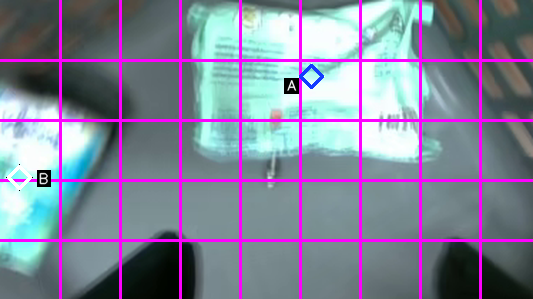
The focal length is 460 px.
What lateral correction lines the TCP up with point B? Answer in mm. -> left by 130 millimetres
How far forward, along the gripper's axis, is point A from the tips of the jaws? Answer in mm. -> 127 millimetres
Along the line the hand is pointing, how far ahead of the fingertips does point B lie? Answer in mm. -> 96 millimetres
